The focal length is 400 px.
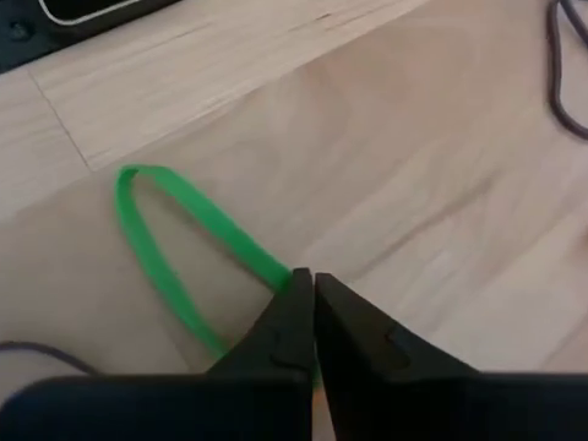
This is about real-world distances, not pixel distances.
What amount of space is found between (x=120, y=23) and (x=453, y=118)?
0.111 meters

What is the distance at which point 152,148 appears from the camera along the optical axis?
11.1 cm

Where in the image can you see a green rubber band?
[165, 240]

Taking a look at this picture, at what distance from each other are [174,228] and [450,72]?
0.350 ft

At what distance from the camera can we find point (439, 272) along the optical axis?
0.116 meters

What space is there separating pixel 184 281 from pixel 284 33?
0.087m

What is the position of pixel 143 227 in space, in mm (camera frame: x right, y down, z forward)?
(-40, 2, 104)

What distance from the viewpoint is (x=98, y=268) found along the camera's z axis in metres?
0.098

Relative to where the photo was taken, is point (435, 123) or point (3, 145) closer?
point (3, 145)

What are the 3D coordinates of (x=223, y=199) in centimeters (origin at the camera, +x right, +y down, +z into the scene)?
(-2.0, -0.6, 11.0)

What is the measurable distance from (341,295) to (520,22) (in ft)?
0.439

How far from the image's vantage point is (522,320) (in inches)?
4.56

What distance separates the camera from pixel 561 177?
0.134 m

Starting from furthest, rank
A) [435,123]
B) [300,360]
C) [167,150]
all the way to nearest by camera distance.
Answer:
1. [435,123]
2. [167,150]
3. [300,360]

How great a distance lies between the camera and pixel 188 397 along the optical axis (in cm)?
3.5

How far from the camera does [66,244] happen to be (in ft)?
0.323

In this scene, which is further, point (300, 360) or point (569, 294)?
point (569, 294)

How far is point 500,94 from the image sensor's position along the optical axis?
14.1 cm
